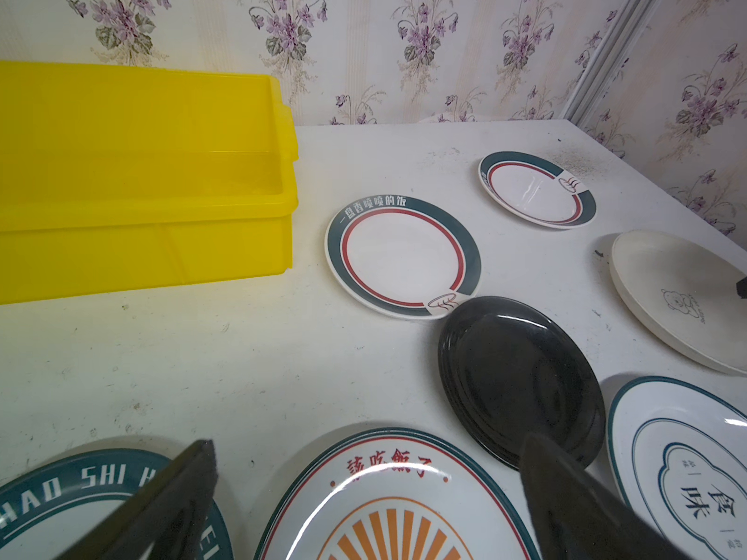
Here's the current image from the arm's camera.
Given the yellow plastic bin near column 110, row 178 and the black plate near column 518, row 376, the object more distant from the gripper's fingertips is the yellow plastic bin.
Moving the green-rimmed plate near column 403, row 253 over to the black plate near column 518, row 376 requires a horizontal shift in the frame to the right.
